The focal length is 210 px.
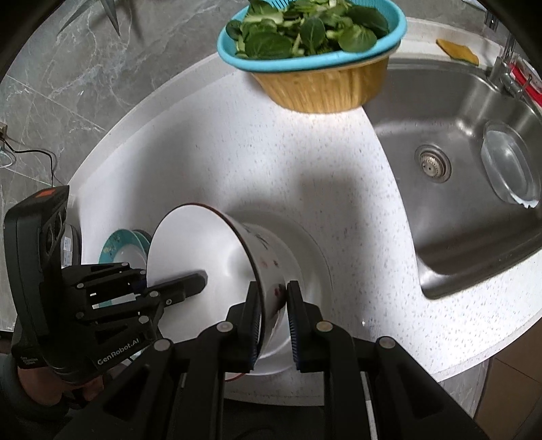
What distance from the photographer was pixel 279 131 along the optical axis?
10.40 inches

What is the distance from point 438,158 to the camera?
15.04 inches

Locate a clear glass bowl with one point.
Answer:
(510, 166)

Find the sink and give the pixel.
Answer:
(440, 102)

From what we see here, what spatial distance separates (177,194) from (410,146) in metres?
0.532

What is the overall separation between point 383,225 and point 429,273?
0.304 ft

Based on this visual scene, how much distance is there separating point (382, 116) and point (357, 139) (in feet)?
0.940

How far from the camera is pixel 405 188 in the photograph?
0.397 meters

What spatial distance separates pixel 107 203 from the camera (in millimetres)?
408

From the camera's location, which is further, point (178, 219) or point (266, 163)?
point (266, 163)

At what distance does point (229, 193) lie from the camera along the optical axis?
27.0cm

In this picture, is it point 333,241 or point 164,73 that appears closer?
point 333,241

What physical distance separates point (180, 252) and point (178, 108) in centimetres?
39.3

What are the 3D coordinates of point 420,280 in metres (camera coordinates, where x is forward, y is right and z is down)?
(0.192, 0.172, 0.053)

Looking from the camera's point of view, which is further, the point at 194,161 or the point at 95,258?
the point at 95,258

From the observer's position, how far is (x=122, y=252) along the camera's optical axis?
311 mm

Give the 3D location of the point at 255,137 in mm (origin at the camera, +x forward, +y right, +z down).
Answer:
(275, -24, -139)

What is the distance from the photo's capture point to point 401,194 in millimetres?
398

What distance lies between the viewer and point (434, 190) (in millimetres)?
372
